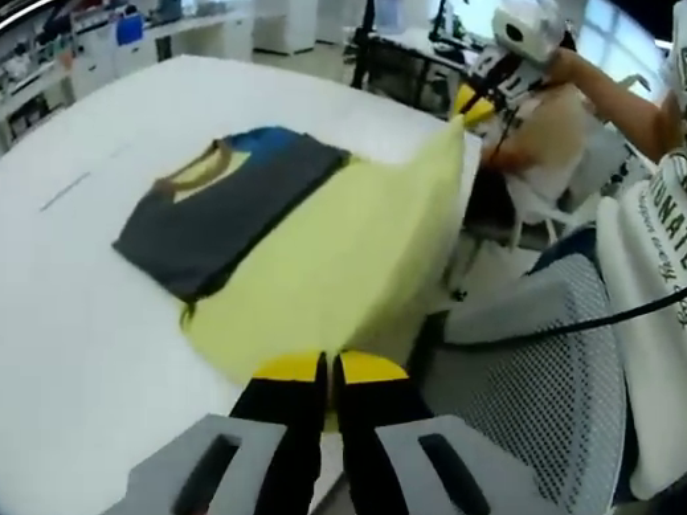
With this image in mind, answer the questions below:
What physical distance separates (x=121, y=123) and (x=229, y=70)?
1.279 ft

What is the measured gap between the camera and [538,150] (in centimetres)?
69.2

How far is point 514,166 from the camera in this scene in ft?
2.587

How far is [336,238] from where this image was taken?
0.309 m

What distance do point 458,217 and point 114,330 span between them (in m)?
0.446

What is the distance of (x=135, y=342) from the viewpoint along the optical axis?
0.677 ft

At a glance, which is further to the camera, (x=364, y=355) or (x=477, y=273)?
(x=477, y=273)

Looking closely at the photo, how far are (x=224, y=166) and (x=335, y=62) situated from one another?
3.772 meters

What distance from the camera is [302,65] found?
9.775 ft

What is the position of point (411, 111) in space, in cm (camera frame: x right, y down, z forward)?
(16.6, -34.4, 59.4)

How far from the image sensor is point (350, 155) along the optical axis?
41.4cm

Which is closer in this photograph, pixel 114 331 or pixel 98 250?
pixel 114 331

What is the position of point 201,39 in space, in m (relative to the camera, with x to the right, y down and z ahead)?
(-1.568, -2.413, 2.125)

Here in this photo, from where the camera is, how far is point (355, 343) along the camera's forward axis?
0.125 m

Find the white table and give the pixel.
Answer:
(52,305)

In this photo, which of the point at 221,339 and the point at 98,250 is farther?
the point at 98,250

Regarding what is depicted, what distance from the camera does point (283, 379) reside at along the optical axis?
0.089 meters

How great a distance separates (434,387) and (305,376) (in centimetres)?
16.7
